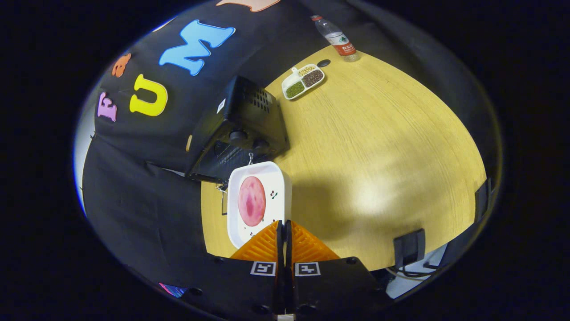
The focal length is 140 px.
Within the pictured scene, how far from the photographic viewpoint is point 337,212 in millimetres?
235

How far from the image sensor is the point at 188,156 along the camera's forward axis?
40.2 centimetres

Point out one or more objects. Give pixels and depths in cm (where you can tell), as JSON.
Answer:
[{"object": "black toaster oven", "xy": [249, 120], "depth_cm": 27.8}, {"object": "food", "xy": [251, 201]}, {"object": "clear plastic bottle", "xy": [336, 38]}, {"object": "white divided dish", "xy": [303, 81], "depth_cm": 40.1}, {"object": "white rectangular plate", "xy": [278, 187]}, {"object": "pale wooden table", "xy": [383, 147], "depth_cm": 21.8}]

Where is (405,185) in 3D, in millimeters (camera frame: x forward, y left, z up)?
(169, -187, -42)

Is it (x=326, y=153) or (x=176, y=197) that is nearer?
(x=326, y=153)

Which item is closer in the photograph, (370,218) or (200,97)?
(370,218)

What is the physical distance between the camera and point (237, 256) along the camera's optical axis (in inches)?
2.89

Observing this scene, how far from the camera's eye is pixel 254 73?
528mm

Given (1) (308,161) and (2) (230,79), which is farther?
(2) (230,79)

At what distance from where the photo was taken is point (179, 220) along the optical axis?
0.611 meters

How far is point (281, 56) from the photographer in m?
0.471

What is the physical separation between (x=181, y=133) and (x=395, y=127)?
1000 mm

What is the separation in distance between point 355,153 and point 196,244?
0.984 m

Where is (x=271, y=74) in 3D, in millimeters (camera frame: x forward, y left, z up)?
(555, 84, 482)

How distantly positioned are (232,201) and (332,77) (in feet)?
1.528

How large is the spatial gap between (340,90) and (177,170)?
1.240 metres

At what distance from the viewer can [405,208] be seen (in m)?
0.155

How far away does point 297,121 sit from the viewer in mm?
396
